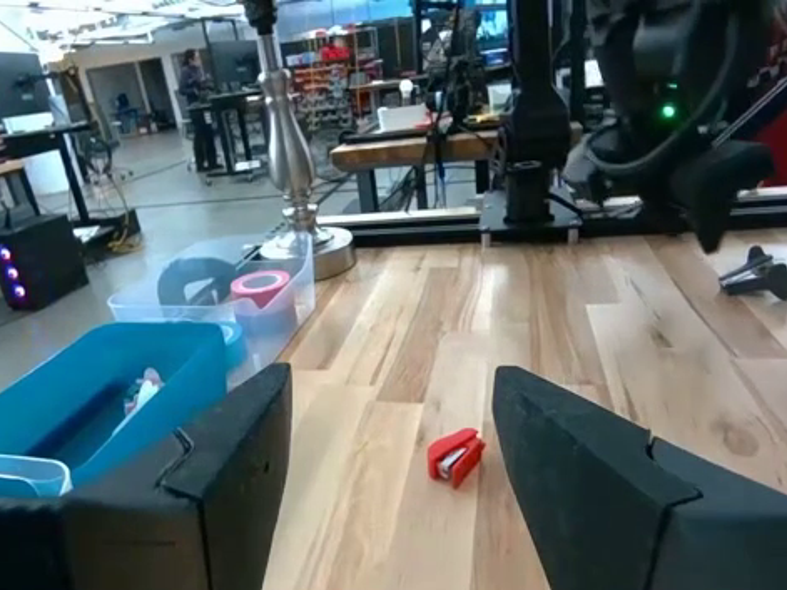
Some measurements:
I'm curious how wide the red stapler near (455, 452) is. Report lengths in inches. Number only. 1.1
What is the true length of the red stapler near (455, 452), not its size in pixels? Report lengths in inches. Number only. 1.7
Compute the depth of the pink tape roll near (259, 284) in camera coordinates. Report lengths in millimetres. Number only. 564
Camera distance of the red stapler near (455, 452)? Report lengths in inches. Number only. 13.8
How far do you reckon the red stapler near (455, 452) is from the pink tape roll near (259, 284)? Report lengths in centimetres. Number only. 29.2
